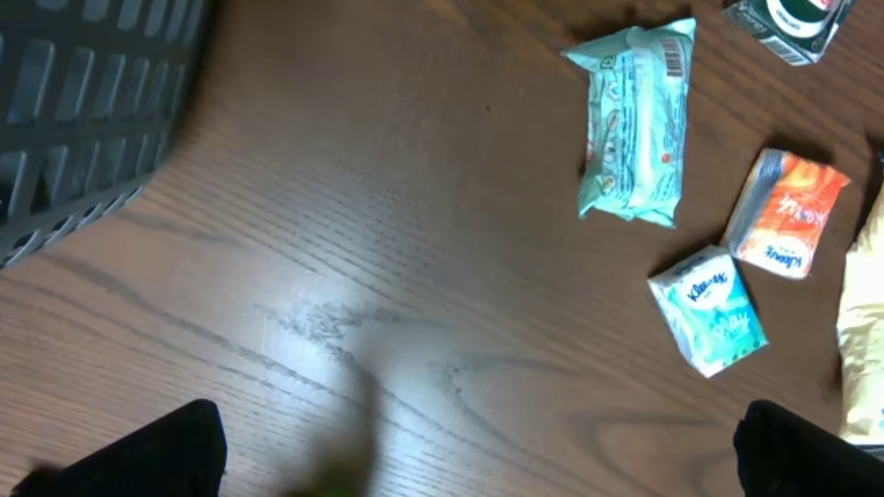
**Compute the displacement from the fingertips to the teal packet at column 638, row 61 in the end-effector frame. (in centimetres)**
Right 9 cm, up 3 cm, forward 24 cm

**how much to nudge the hand left or right for the grey basket at column 77, row 22
(in centimetres)**
Left 13 cm

**how far forward must the claw go to be level with the grey basket at column 77, row 22
(in centimetres)**
11 cm

